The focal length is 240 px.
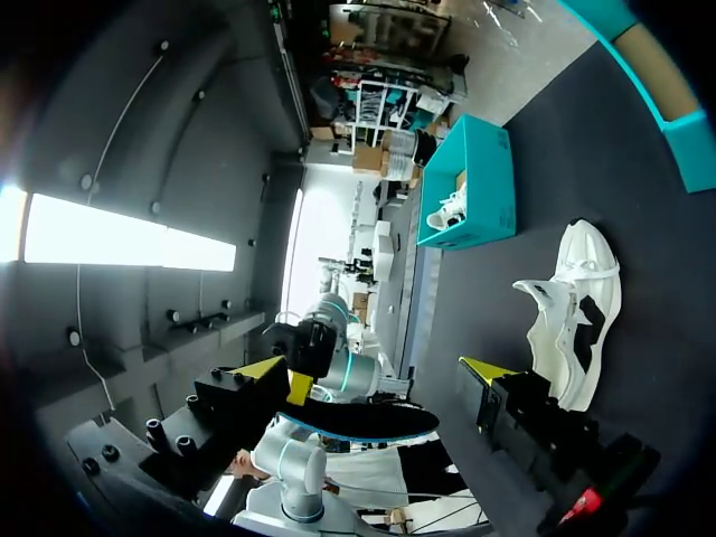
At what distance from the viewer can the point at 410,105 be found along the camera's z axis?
116.63 inches

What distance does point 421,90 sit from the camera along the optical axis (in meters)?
2.399

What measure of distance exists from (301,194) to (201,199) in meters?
2.501

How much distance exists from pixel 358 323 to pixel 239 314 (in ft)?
7.864

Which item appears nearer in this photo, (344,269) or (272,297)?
(344,269)

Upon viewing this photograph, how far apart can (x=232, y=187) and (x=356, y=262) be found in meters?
3.032

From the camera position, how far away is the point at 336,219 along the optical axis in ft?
15.890

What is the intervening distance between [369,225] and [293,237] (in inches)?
67.97

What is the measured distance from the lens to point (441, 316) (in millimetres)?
864

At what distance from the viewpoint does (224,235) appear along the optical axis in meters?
3.384

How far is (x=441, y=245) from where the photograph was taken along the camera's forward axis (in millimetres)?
749

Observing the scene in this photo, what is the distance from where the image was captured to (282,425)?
0.499m

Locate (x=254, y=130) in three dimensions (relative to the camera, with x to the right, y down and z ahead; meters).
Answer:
(-2.254, -2.753, 3.414)

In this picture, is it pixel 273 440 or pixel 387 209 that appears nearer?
pixel 273 440

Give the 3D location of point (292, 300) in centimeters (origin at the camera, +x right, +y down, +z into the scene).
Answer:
(-175.6, 53.7, 488.0)

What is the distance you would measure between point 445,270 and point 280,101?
400.1 cm

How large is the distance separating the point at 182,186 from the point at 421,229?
119.40 inches

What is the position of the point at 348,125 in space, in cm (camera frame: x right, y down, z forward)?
(-48.1, -287.9, 384.8)

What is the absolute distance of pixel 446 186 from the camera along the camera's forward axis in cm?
81.7

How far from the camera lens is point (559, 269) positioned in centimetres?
25.1

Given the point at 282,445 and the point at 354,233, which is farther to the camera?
the point at 354,233

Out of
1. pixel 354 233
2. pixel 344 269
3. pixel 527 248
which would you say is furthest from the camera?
pixel 354 233

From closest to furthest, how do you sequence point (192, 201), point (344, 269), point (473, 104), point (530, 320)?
point (530, 320), point (344, 269), point (473, 104), point (192, 201)
